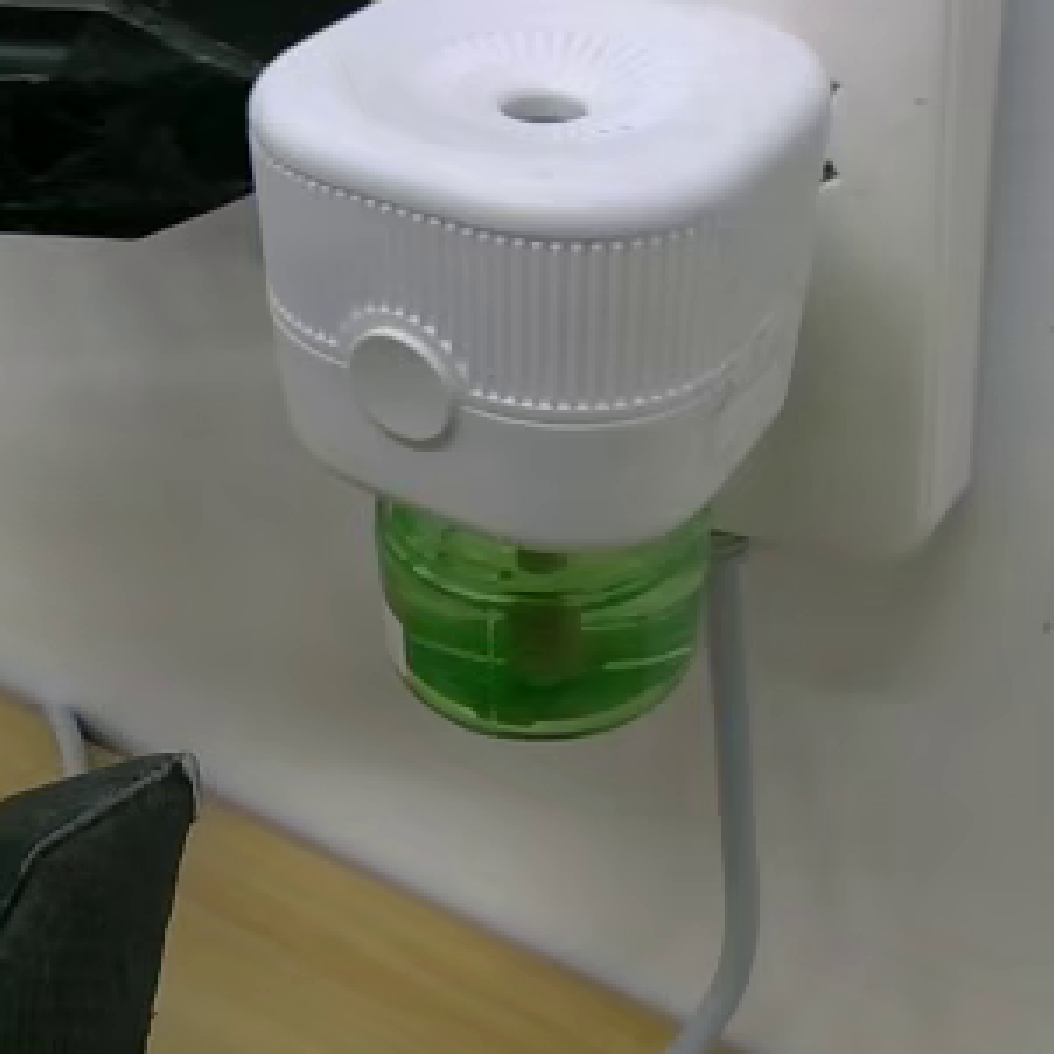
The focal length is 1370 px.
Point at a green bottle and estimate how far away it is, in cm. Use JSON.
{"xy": [544, 614], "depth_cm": 16.4}
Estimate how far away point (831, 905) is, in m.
0.276
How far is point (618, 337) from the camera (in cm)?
12.4
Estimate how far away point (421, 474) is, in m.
0.138
